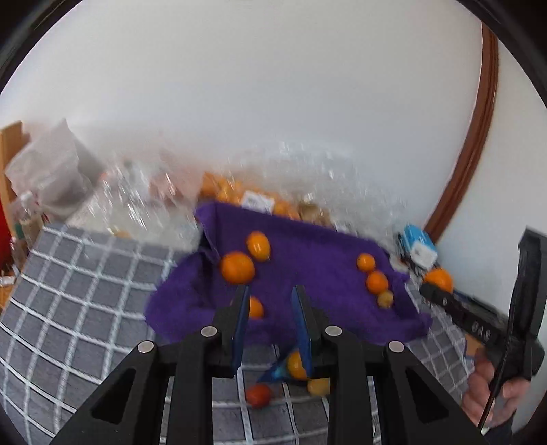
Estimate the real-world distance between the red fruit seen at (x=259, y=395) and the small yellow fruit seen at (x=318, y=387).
5.7cm
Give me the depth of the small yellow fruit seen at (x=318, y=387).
15.7cm
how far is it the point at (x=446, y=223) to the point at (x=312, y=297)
65.0cm
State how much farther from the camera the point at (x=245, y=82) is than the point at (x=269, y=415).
20.9cm
